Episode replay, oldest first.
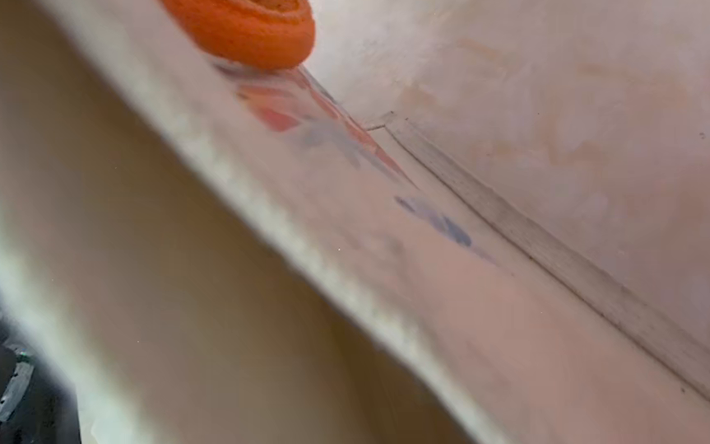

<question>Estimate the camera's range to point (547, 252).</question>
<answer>About 27.2 centimeters.</answer>
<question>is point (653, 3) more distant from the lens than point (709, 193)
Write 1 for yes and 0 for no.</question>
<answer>1</answer>
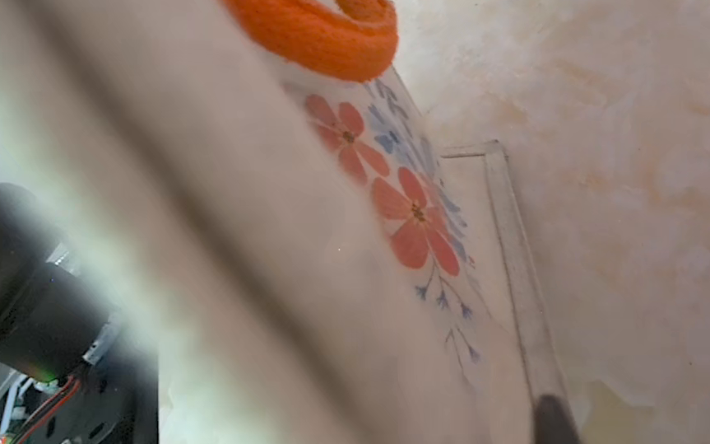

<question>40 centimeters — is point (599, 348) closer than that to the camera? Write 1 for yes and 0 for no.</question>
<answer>1</answer>
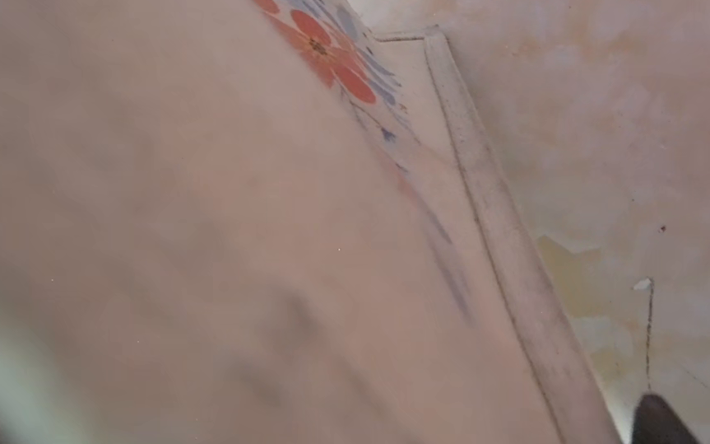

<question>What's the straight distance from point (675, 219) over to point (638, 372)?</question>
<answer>About 5.4 centimeters.</answer>
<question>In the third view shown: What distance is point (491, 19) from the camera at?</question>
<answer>About 31.0 centimeters.</answer>
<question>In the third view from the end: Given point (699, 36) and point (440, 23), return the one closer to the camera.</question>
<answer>Point (699, 36).</answer>
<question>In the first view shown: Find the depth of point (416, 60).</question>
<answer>About 42.0 centimeters.</answer>
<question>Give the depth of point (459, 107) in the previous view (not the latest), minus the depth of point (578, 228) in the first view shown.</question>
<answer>14.7 centimeters.</answer>
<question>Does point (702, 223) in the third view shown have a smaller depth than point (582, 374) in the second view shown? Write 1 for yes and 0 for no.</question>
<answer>1</answer>
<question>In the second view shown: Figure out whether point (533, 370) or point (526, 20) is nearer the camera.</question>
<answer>Point (533, 370).</answer>
